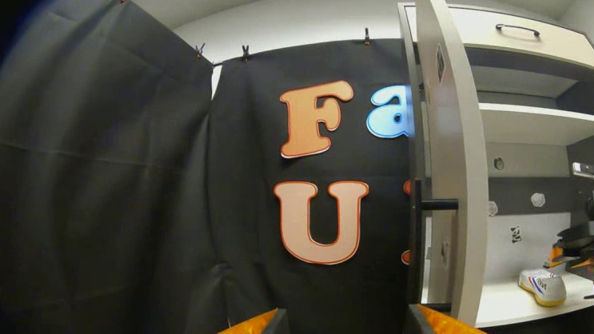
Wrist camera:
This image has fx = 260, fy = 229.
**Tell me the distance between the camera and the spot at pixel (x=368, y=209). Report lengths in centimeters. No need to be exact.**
81 cm.

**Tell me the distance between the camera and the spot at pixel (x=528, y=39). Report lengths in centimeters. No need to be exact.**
33 cm.

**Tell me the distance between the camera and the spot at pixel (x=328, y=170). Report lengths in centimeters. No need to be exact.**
88 cm.

